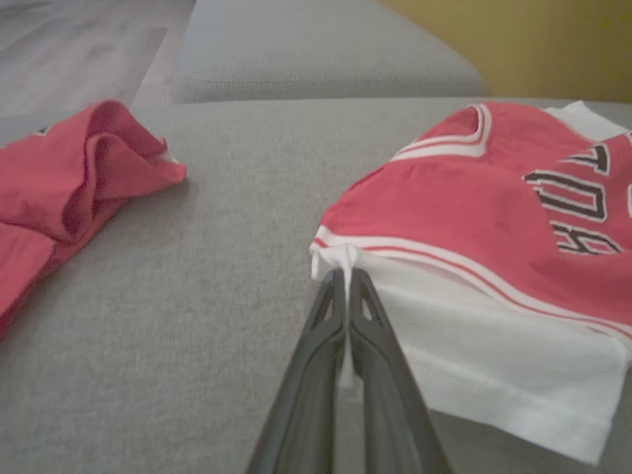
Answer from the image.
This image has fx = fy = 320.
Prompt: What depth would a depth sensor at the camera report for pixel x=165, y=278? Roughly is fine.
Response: Approximately 17 centimeters

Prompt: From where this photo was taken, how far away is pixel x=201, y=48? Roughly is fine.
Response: Approximately 55 centimeters

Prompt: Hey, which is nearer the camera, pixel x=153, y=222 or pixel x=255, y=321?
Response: Pixel x=255, y=321

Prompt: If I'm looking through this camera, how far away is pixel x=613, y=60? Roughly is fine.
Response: Approximately 50 centimeters

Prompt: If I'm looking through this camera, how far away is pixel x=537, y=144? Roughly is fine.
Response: Approximately 25 centimeters

